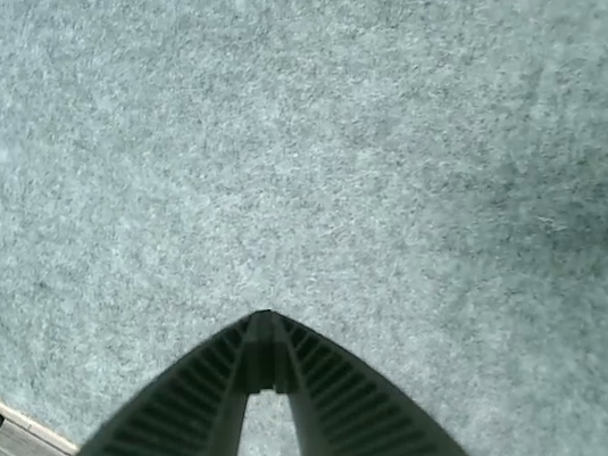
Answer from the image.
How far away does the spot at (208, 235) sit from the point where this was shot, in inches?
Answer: 10.1 inches
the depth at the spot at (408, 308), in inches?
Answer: 8.7 inches
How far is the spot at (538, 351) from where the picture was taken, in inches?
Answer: 8.1 inches
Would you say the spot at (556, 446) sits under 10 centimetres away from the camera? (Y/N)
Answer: N
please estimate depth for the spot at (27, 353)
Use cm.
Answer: 29.4 centimetres
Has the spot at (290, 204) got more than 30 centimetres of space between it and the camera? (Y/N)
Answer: N
